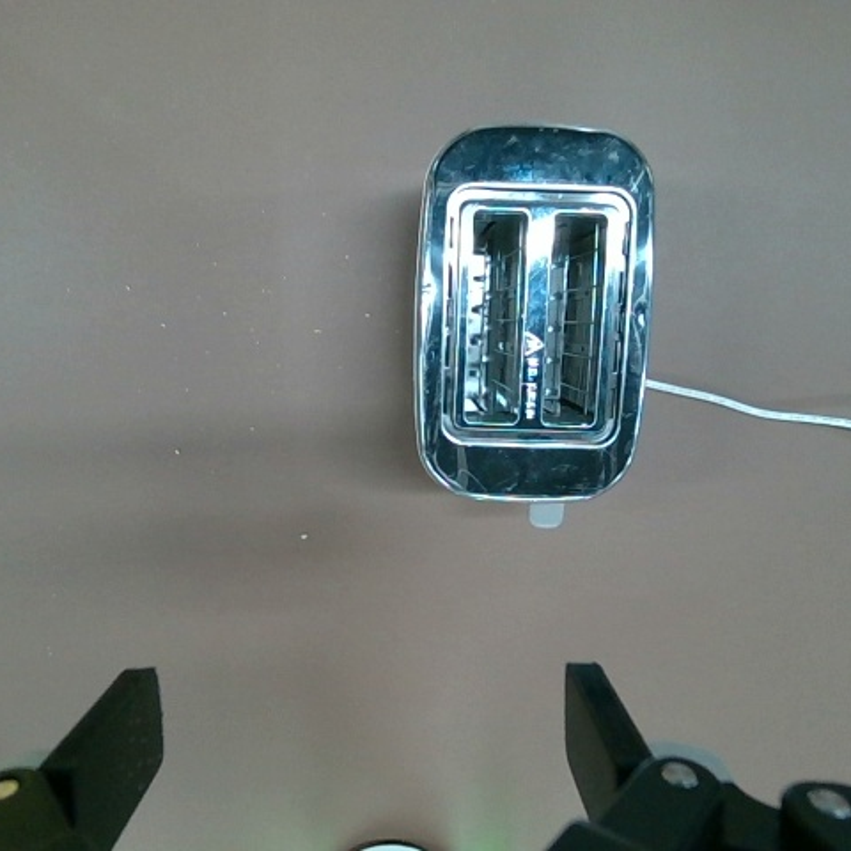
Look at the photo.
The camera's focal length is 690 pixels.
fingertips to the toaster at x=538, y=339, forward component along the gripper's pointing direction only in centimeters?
30.7
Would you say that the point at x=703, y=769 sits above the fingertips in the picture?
no
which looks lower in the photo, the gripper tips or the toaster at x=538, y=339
the gripper tips
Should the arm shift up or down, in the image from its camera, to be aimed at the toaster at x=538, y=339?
up
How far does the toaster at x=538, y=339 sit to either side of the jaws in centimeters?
right by 10.0
